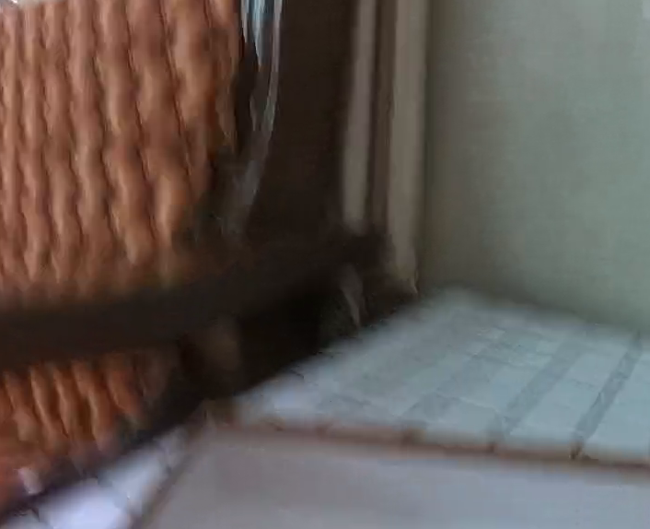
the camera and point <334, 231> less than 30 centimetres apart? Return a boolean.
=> false
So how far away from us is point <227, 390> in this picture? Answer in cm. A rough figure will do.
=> 56
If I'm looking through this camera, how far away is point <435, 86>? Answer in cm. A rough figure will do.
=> 68
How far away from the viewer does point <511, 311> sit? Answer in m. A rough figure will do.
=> 0.63
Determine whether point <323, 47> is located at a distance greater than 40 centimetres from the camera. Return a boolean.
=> true
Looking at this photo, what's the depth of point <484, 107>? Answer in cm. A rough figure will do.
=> 66
